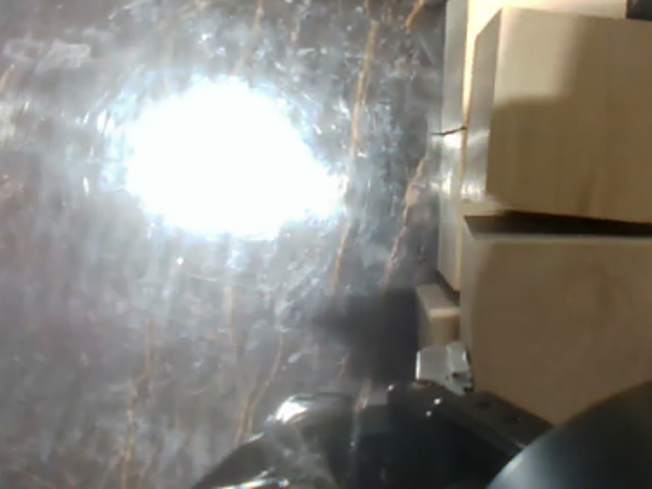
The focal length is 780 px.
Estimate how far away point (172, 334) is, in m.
0.278
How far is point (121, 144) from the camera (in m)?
0.275
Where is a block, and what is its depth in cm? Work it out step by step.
Pixel: (578, 75)
Edge pixels: (565, 215), (585, 16)
Size in the image = √((585 - 565)² + (215 - 16)²) = 200 px
Actual size ≈ 5.0 cm
Distance from the camera = focal length · actual size / size in the image = 780 · 5.0 / 200 = 19.5 cm
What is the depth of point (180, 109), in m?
0.277
